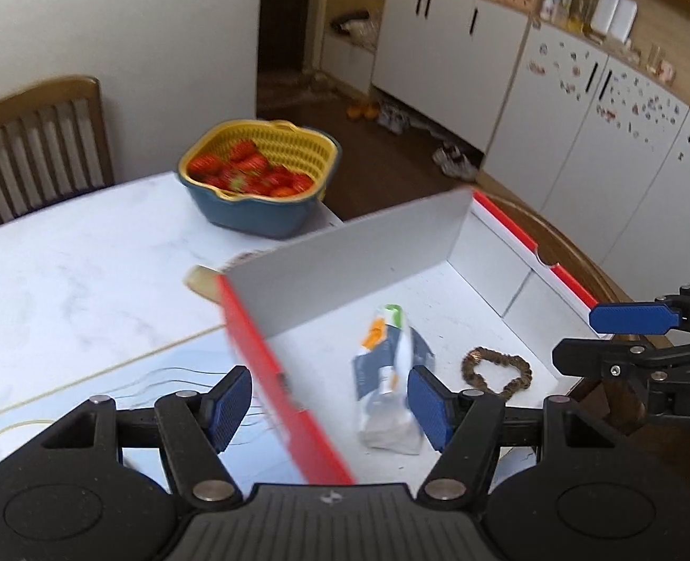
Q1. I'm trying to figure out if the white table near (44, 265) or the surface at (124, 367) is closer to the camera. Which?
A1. Looks like the surface at (124, 367).

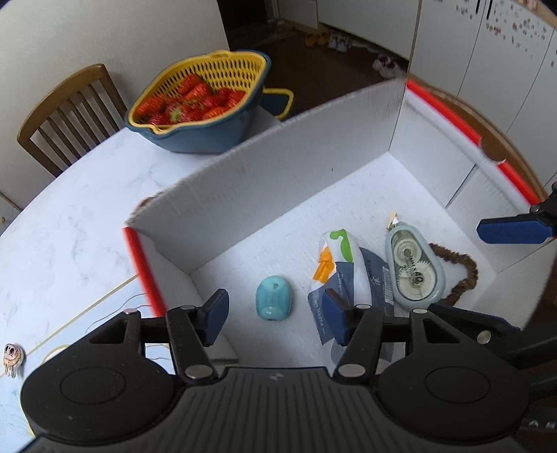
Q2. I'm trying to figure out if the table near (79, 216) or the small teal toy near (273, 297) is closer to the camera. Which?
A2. Looks like the small teal toy.

